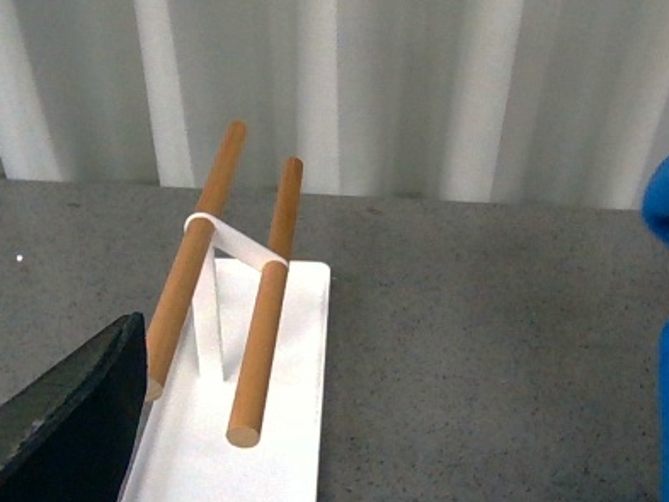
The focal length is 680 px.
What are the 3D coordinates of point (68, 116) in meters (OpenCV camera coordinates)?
(-0.256, -0.130, 0.654)

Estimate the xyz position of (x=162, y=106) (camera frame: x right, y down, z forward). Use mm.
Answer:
(-158, -133, 622)

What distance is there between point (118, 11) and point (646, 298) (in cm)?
52.1

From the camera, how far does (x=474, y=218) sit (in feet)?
2.137

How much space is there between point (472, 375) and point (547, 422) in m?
0.059

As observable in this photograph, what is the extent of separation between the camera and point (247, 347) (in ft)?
1.100

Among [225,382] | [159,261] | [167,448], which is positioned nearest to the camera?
[167,448]

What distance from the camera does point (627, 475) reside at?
415 mm

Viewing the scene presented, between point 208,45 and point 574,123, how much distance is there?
1.153 feet

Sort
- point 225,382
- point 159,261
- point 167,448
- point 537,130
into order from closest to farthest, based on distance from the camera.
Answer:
1. point 167,448
2. point 225,382
3. point 159,261
4. point 537,130

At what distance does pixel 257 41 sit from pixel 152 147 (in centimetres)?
16.1

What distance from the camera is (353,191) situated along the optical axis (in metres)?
0.676

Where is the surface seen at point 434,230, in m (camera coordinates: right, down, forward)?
(0.094, -0.019, 0.632)

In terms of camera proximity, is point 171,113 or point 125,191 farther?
point 125,191

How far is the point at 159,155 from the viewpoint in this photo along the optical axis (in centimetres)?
66.8

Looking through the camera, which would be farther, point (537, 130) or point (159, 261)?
point (537, 130)

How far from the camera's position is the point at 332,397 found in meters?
0.460

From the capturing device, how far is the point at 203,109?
2.064ft

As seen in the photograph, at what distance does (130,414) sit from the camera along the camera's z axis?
0.097m

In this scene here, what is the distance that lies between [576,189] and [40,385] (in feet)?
2.187

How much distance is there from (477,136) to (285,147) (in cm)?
19.0

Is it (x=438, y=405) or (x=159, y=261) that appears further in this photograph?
(x=159, y=261)

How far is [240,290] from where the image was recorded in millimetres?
539
